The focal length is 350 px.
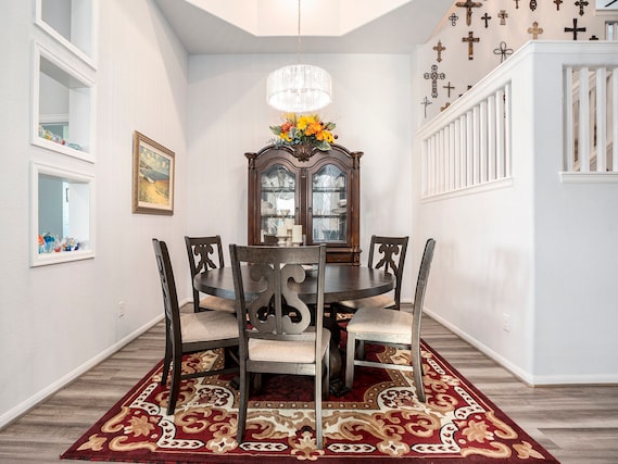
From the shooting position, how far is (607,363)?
7.43 feet

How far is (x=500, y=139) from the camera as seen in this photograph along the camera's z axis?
268 cm

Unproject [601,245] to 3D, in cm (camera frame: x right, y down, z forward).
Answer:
(180, 8, 227)

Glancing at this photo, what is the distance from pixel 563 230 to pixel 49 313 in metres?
3.13

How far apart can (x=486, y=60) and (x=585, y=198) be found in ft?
9.11

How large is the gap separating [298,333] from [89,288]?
66.3 inches

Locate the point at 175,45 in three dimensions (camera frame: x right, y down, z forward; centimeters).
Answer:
(-151, -211, 394)

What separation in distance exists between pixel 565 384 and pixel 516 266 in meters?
0.75

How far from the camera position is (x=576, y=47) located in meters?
2.25

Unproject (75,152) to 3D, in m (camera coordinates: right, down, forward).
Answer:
(-1.50, -0.51, 2.21)

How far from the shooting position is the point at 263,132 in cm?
442

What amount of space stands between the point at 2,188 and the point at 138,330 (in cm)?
178

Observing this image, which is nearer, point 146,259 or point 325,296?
point 325,296

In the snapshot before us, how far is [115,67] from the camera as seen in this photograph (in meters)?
2.71

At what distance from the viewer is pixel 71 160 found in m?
2.19

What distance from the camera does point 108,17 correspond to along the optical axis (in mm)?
2597

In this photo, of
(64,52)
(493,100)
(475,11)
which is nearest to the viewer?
(64,52)

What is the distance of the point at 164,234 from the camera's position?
372 centimetres

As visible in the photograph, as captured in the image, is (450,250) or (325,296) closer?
(325,296)

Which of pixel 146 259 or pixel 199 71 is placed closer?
pixel 146 259

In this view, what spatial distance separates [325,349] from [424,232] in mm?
2711

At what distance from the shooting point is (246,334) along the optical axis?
5.29 feet

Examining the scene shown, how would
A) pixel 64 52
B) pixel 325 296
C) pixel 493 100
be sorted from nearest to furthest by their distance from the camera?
pixel 325 296 → pixel 64 52 → pixel 493 100
